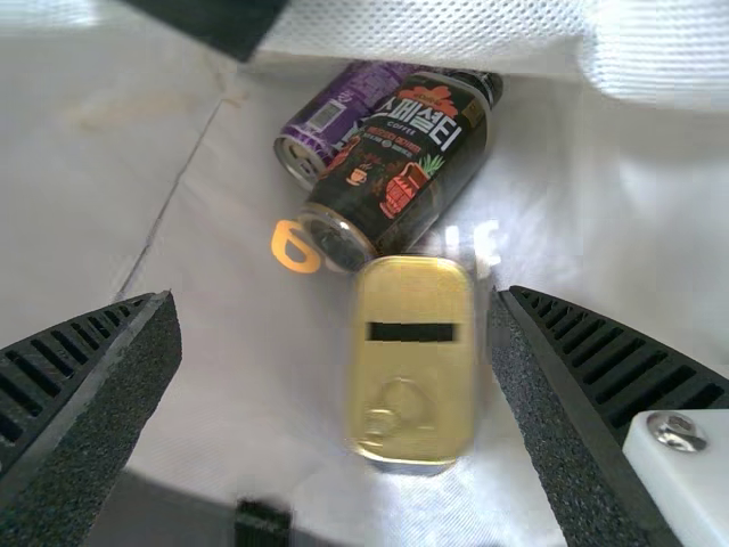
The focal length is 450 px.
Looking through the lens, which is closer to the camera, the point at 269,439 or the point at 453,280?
the point at 269,439

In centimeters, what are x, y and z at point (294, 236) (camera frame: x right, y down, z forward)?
(-4.6, -2.4, 29.0)

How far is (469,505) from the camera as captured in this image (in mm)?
210

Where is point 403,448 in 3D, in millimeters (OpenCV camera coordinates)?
(16, 73, 185)

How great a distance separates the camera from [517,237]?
0.926 ft

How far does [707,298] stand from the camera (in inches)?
9.69

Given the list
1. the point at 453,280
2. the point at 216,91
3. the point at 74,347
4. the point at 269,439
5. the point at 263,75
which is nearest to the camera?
the point at 74,347

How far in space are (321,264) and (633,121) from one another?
0.246m

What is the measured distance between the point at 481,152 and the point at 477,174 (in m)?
0.030

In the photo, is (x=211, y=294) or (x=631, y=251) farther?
(x=631, y=251)

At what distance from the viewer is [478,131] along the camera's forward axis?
269mm

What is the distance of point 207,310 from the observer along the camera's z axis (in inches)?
8.13

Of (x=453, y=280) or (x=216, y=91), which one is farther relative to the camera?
(x=216, y=91)

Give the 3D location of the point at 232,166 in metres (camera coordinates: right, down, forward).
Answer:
(-0.088, -0.070, 0.296)

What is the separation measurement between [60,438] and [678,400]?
95 millimetres

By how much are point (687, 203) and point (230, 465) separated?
300 millimetres

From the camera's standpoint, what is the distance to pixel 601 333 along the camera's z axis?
88 millimetres

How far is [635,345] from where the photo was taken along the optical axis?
0.084 m

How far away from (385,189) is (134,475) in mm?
170

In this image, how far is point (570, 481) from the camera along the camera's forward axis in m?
0.070

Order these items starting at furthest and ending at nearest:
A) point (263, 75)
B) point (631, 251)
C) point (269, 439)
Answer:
point (263, 75), point (631, 251), point (269, 439)

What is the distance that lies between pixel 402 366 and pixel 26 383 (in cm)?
15.0

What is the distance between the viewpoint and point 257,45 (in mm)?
65
